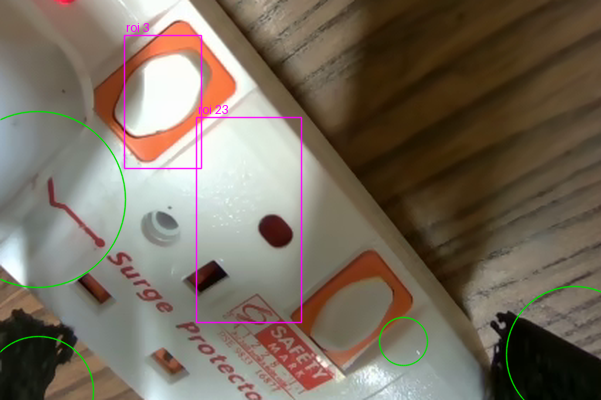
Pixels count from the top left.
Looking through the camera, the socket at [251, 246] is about 8.5 cm away.
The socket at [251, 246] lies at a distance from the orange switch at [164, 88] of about 3.2 cm.
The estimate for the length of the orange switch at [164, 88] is 2.2 cm.
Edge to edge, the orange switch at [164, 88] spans 1.5 cm.
